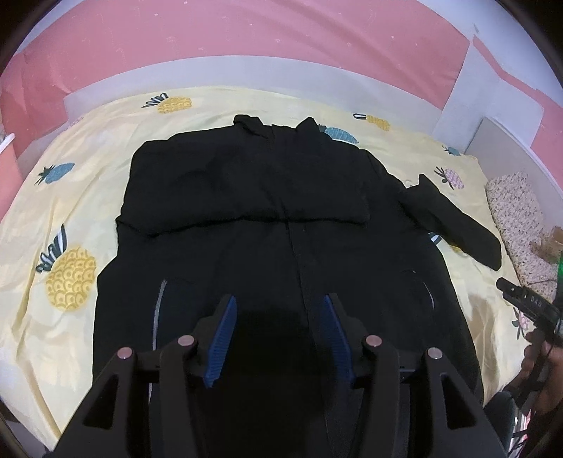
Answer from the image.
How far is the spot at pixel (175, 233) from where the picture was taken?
25.4 centimeters, roughly.
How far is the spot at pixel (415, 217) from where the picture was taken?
35.4 centimeters, roughly.
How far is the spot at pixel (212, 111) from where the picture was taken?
52.0 centimeters, roughly.
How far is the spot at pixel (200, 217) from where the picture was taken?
26.4 centimeters, roughly.
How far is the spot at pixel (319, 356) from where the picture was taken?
18.6 centimeters, roughly.
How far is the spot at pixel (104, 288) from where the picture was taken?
18.0 centimeters, roughly.
